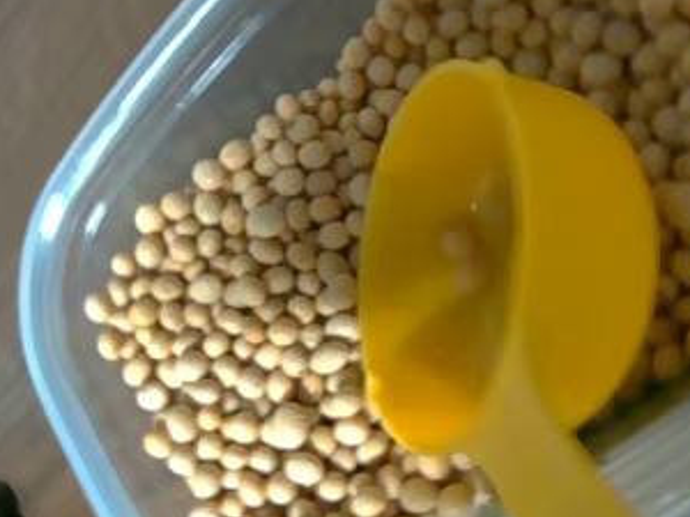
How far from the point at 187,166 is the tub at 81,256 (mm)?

30 mm

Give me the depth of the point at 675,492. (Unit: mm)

105 mm

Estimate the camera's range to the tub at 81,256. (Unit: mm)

164 mm

